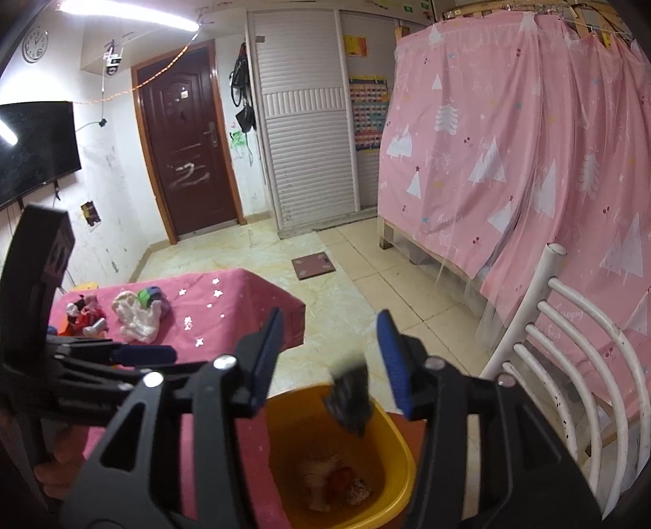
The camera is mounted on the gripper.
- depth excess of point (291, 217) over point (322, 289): 0.6 meters.
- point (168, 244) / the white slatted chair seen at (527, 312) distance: 3.0 meters.
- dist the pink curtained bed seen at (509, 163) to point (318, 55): 1.6 meters.
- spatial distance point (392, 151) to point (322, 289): 1.0 meters.
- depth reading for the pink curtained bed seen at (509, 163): 0.8 meters.
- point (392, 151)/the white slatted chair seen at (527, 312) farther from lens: Point (392, 151).
